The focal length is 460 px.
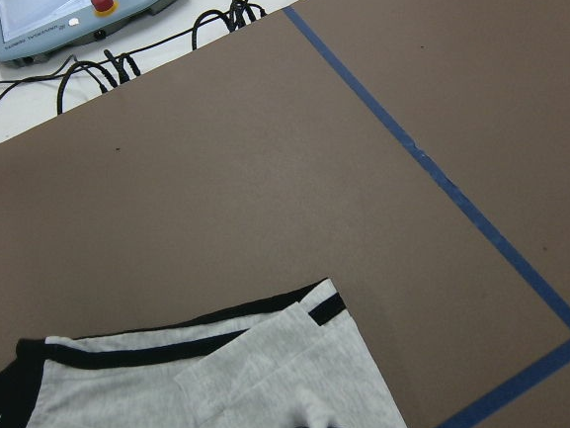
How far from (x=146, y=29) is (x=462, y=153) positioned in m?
0.513

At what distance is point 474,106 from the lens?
383 mm

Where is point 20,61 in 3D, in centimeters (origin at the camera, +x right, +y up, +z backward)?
(-38.0, 21.9, -64.7)

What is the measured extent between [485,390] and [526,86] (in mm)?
254

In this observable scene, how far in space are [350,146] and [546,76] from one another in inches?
7.04

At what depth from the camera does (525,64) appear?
1.306 feet

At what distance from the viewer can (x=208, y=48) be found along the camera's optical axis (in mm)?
469

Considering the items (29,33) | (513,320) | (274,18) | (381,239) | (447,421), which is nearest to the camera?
(447,421)

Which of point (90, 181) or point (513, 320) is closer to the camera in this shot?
point (513, 320)

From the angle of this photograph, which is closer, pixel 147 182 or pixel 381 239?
pixel 381 239

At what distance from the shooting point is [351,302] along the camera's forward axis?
1.035 feet

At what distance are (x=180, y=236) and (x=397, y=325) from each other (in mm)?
176

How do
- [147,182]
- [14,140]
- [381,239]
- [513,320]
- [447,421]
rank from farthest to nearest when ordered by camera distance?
1. [14,140]
2. [147,182]
3. [381,239]
4. [513,320]
5. [447,421]

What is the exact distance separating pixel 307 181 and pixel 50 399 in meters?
0.242

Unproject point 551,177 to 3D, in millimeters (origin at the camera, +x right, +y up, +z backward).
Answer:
(198, 27, -340)

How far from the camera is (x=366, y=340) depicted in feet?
0.990

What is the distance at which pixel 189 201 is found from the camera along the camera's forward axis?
37.6 cm

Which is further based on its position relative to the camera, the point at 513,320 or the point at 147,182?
the point at 147,182

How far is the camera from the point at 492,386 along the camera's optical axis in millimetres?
276

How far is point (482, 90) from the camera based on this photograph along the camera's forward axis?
390 millimetres

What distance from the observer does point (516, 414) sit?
10.50 inches

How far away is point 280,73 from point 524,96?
21.4 centimetres

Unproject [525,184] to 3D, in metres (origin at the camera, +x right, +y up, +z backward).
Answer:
(0.178, 0.022, -0.340)
